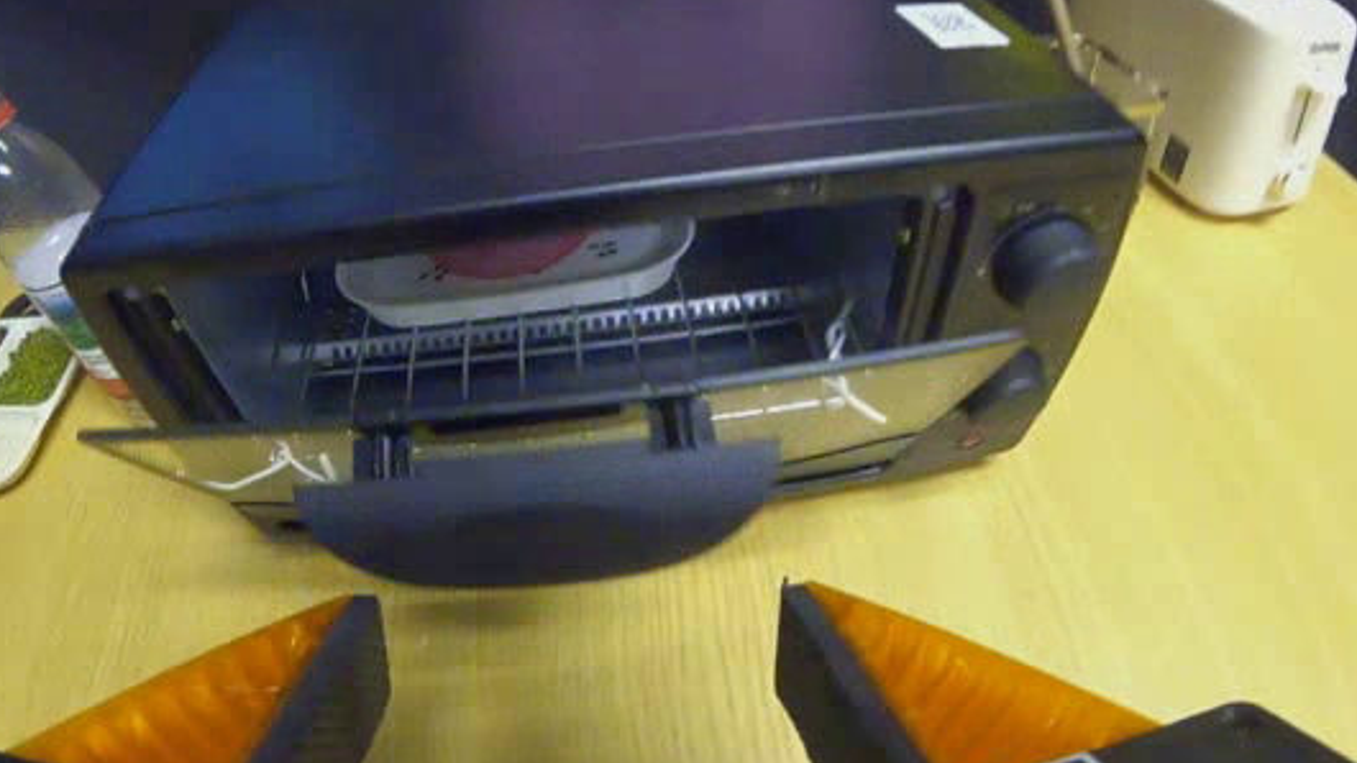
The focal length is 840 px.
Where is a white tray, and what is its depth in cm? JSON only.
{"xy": [620, 265], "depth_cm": 34.2}
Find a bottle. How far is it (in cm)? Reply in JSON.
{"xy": [29, 188], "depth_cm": 34.7}
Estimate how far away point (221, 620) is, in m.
0.29
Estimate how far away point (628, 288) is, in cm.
34.2
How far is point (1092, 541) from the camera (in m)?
0.28
